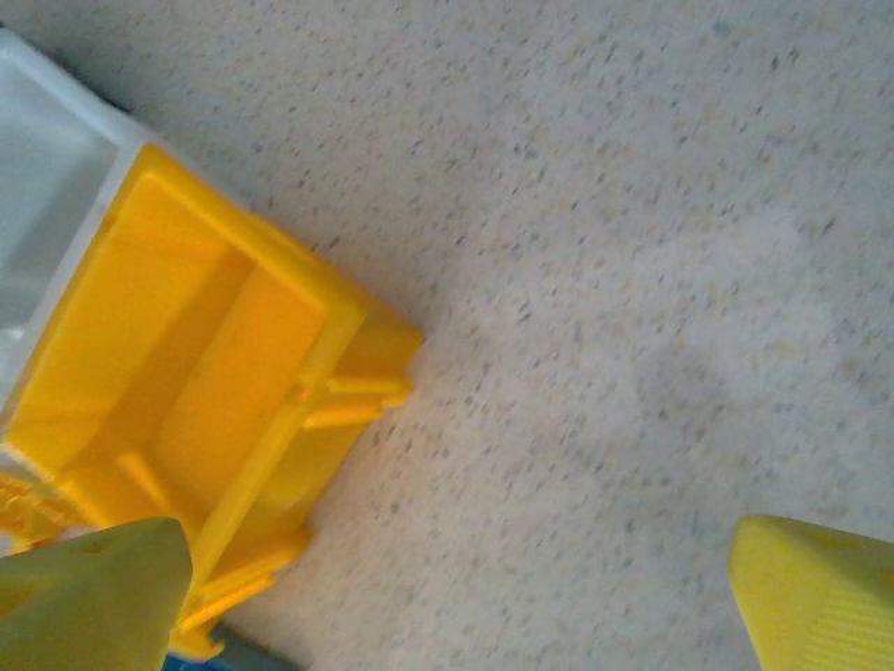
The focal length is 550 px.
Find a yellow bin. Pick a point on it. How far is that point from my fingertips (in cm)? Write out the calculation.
Where the fingertips would meet: at (457, 544), depth ≈ 9.3 cm
Yellow bin: at (210, 392), depth ≈ 28.3 cm
Ahead = object depth - fingertip depth = 28.3 - 9.3 = 19.0 cm
Right of the fingertips ≈ -12.6 cm
Down from the fingertips ≈ -0.8 cm
Straight-line distance = √(ahead² + right² + down²) = √(19.0² + (-12.6)² + (-0.8)²) = 22.8 cm
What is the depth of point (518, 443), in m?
0.225
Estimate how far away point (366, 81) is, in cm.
26.7
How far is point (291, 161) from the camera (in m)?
0.280
